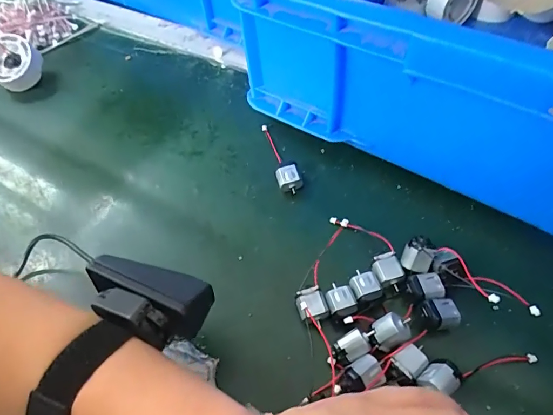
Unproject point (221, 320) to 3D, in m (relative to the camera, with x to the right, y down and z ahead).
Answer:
(-0.039, 0.080, 0.289)

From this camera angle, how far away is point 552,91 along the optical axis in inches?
7.96

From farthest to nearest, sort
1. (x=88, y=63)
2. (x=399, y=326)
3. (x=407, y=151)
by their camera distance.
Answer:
1. (x=88, y=63)
2. (x=407, y=151)
3. (x=399, y=326)

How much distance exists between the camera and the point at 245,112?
40.9 centimetres

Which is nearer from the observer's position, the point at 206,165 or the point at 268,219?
the point at 268,219

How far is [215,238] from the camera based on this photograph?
330 mm

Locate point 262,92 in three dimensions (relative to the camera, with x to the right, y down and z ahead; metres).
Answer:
(-0.013, -0.105, 0.371)

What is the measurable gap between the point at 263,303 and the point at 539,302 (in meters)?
0.188

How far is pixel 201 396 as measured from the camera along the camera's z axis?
0.195 m

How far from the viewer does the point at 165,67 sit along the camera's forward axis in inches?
18.52

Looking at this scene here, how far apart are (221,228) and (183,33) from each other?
28.5 centimetres

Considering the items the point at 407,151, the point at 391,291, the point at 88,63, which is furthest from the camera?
the point at 88,63

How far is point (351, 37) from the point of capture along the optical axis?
268 millimetres

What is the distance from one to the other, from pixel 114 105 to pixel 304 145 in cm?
21.7

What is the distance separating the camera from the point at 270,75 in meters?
0.354

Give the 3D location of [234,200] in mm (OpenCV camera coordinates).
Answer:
(-36, -6, 348)

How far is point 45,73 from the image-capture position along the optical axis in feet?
1.592

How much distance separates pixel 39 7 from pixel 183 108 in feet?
1.002

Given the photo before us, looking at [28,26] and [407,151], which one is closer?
[407,151]

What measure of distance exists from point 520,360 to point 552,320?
0.036 m

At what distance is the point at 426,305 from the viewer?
0.264 m

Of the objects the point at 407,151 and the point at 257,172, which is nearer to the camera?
the point at 407,151

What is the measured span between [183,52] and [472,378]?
16.99 inches
